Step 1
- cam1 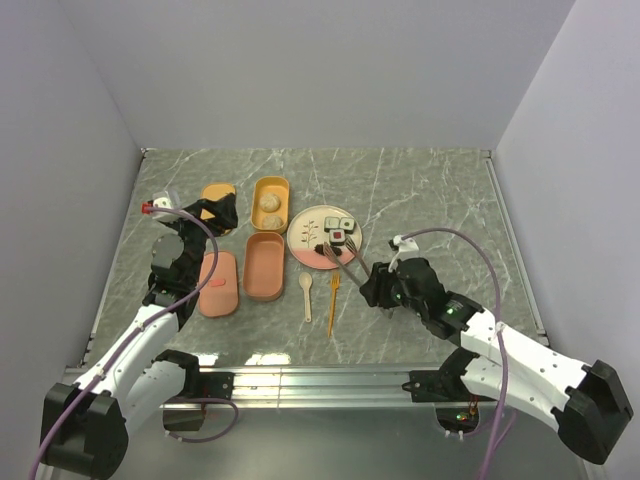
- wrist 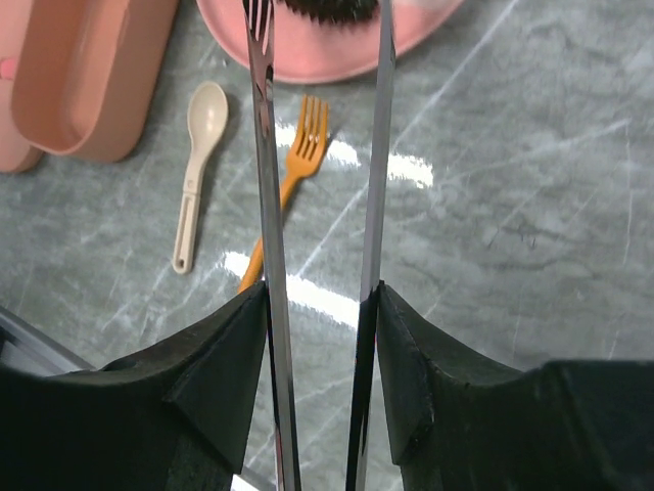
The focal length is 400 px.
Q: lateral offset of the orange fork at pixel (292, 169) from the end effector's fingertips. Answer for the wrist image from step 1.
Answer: Left 0.9 in.
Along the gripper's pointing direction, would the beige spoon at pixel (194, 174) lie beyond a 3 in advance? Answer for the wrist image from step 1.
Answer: Yes.
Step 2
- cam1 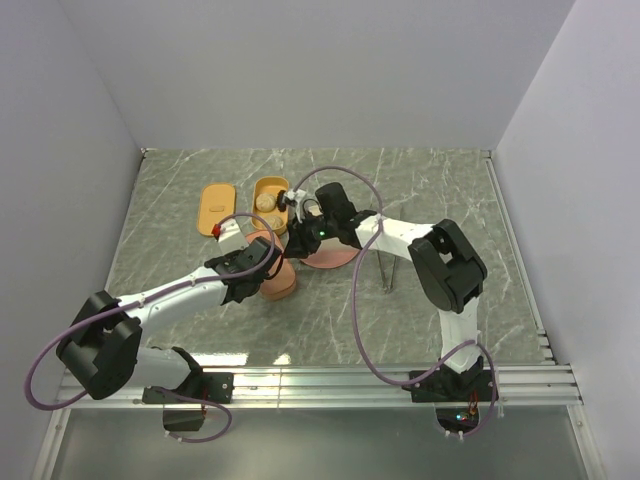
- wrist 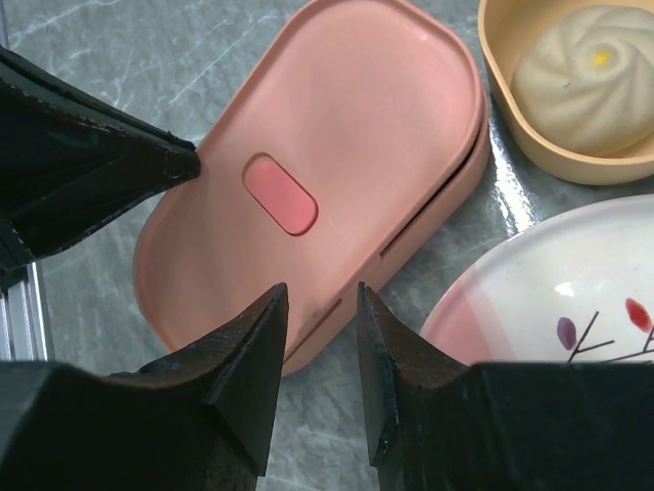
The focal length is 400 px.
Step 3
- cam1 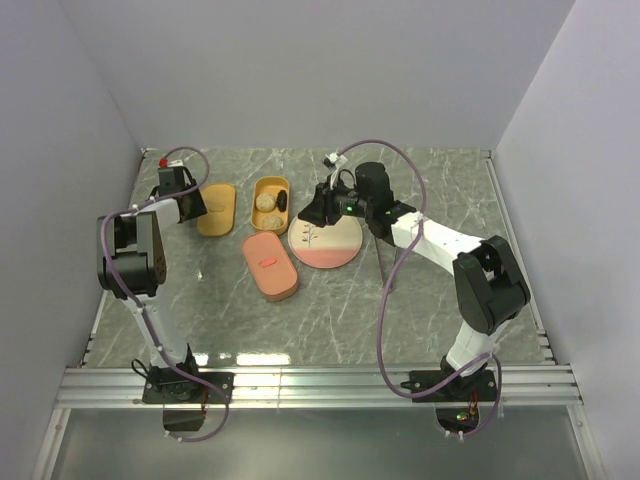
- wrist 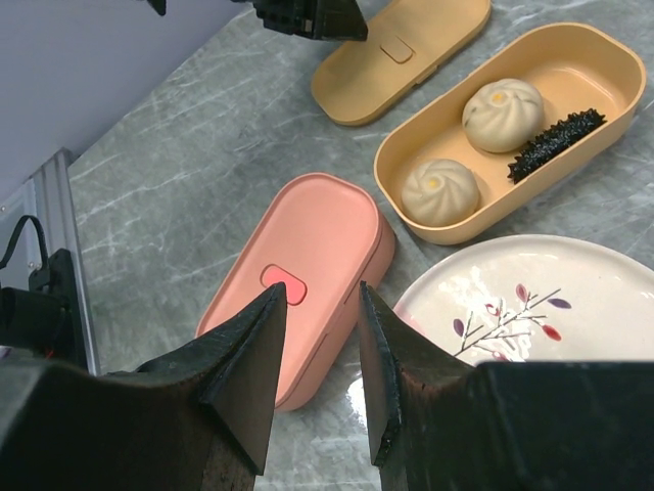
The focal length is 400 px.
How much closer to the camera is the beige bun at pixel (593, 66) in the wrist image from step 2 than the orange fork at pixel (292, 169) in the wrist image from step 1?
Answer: 4.4 in.
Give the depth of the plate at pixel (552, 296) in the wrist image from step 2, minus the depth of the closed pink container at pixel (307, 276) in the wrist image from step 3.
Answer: -5.4 in.
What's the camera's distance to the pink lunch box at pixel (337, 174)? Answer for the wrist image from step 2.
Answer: 6.7 in.
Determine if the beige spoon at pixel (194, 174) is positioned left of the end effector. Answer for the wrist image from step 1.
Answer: Yes.
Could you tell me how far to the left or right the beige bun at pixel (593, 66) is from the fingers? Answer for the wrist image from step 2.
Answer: Right 3.9 in.
